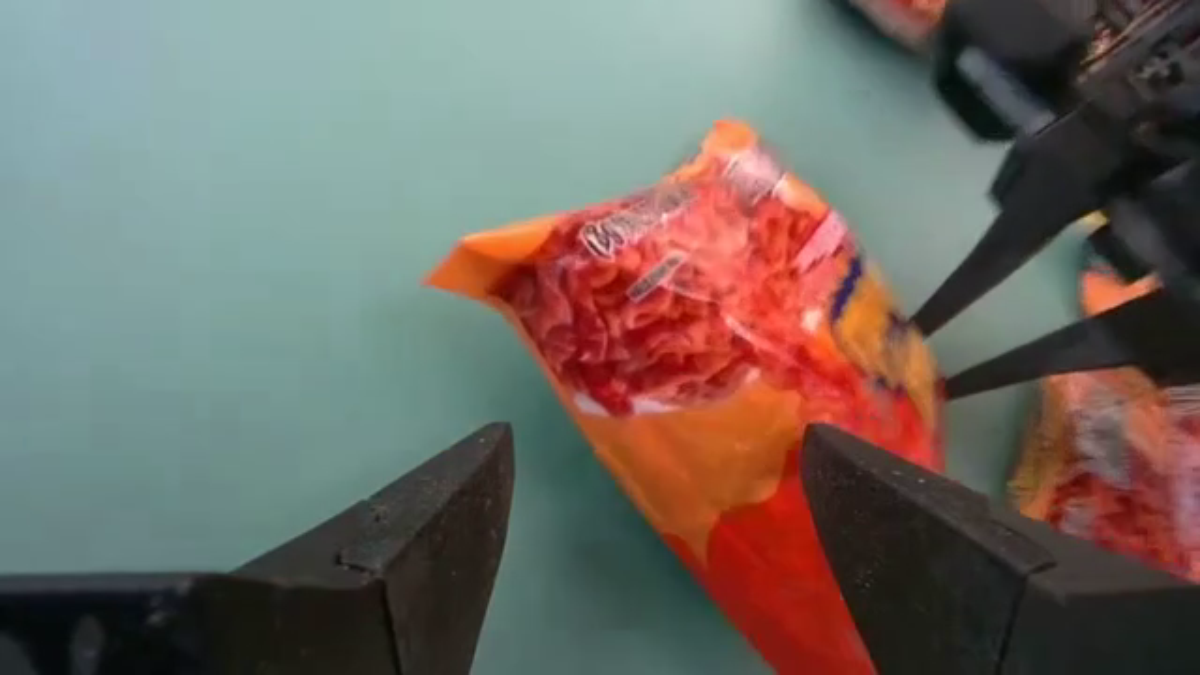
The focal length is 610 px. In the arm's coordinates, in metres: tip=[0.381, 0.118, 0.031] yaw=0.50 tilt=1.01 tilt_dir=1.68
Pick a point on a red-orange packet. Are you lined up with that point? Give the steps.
Red-orange packet: at (713, 357)
Where the gripper would land if lowered vertically: (649, 456)
Error right in the picture: about 0.009 m
Error up in the picture: about 0.018 m
Picture right, in the arm's axes = (cos(yaw), sin(yaw)) = (cos(0.50), sin(0.50)) = (0.878, 0.479)
Picture up, in the arm's axes = (-sin(yaw), cos(yaw)) = (-0.479, 0.878)
Move = error right * picture right + error up * picture up = 0.009 * (0.878, 0.479) + 0.018 * (-0.479, 0.878) = (-0.001, 0.020) m
Goal = tip + move = (0.381, 0.118) + (-0.001, 0.020) = (0.380, 0.138) m
Length of the move = sqrt((-0.001)^2 + 0.020^2) = 0.02002 m
Lined up (within 0.02 m)? 0.02002 >= 0.02, so no
